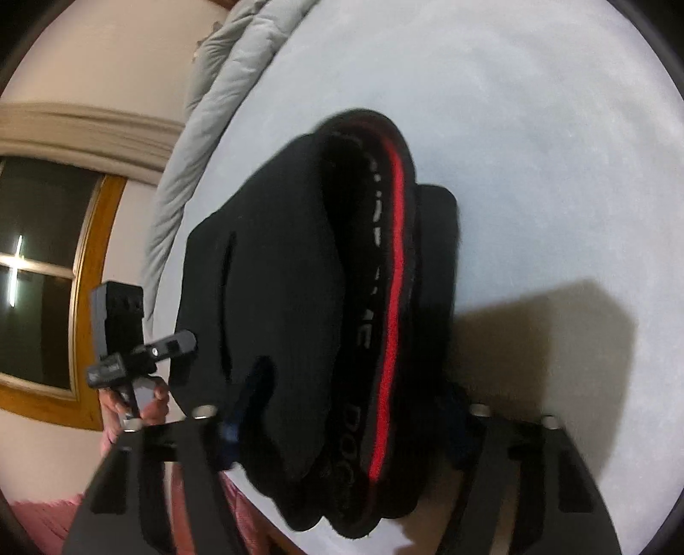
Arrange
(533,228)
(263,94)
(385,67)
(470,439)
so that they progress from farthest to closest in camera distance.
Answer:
(263,94) > (385,67) > (533,228) > (470,439)

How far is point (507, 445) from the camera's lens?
0.178ft

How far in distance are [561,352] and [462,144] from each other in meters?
0.110

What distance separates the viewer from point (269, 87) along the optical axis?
39.8 centimetres

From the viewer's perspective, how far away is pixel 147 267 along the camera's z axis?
670mm

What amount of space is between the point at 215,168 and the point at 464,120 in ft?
1.791

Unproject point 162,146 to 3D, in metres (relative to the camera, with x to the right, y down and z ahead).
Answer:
(-0.957, -0.759, 0.999)

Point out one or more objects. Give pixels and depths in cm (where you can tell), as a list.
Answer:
- wood-framed window [46, 273]
- pants [290, 299]
- grey quilt [222, 86]: 47.6 cm
- white sheet [534, 149]: 8.3 cm

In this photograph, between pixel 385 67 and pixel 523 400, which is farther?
pixel 385 67

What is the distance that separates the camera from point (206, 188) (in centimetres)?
51.2

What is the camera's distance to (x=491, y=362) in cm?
9.3

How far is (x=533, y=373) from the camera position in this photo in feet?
0.260

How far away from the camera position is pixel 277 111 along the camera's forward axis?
314 millimetres

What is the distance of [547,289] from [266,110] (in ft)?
1.492

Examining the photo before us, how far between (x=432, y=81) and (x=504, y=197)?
10.8 centimetres

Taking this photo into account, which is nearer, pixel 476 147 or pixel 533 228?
pixel 533 228

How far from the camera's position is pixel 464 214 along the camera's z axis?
0.358 feet

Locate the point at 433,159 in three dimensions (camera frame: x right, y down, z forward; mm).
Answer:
(50, -71, 125)
